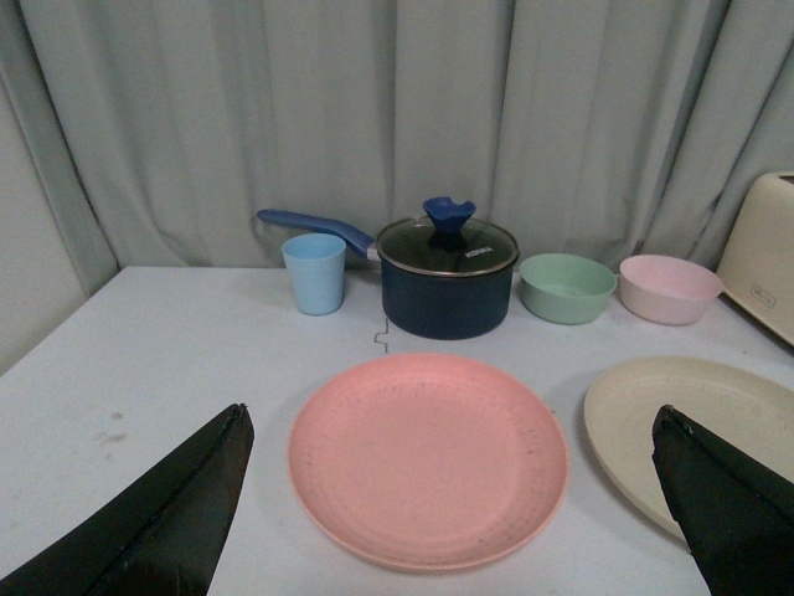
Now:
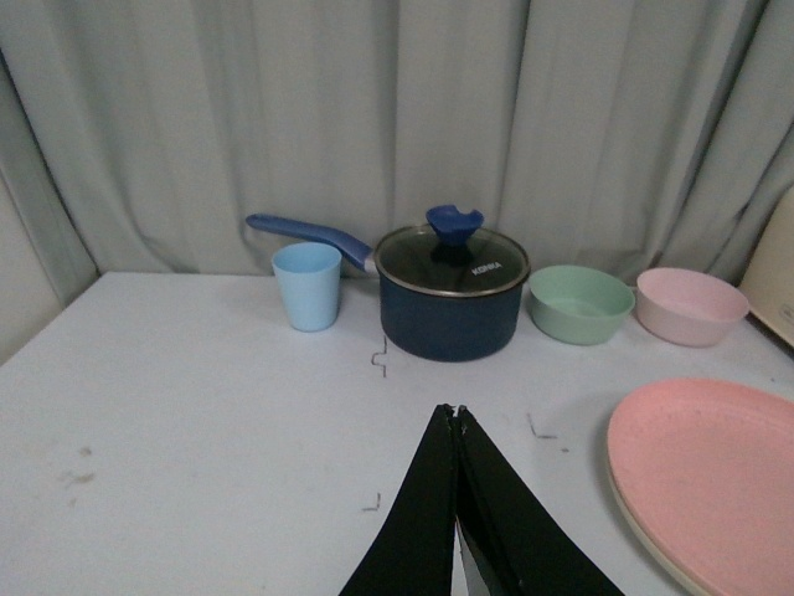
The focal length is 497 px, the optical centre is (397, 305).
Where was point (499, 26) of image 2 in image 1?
[486, 34]
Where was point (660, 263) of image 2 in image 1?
[642, 251]
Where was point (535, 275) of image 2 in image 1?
[525, 262]
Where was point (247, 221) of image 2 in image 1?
[258, 215]
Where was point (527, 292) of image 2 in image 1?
[518, 278]
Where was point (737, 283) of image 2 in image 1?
[714, 267]
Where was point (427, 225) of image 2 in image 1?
[425, 217]
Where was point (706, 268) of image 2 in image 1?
[686, 255]
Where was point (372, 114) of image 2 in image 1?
[373, 115]
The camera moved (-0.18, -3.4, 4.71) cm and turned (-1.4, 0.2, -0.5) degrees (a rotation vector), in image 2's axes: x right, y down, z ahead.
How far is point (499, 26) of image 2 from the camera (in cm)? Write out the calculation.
In image 1: (486, 34)
Lens distortion: small
With the camera's turn undone = (486, 34) rotated by (1.4, -0.2, 0.5) degrees = (488, 19)
Parallax in x = 488 - 499 = -11 px
Pixels from centre = 488 - 397 = 91 px
Depth = (focal length · move right - pixels from centre · move ahead) / parallax = (497 · (-0.18) - 91 · 4.71) / (-11) = (-89.46 - 428.61) / (-11) = -518.07 / (-11) = 47.1 cm
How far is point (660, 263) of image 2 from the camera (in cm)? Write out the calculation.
In image 1: (642, 251)
Lens distortion: small
With the camera's turn undone = (642, 251) rotated by (1.4, -0.2, 0.5) degrees = (641, 241)
Parallax in y = 241 - 263 = -22 px
Pixels from centre = 241 - 305 = -64 px
Depth = (focal length · move down - pixels from centre · move ahead) / parallax = (497 · (-3.4) - (-64) · 4.71) / (-22) = (-1689.8 - (-301.44)) / (-22) = -1388.36 / (-22) = 63.1 cm
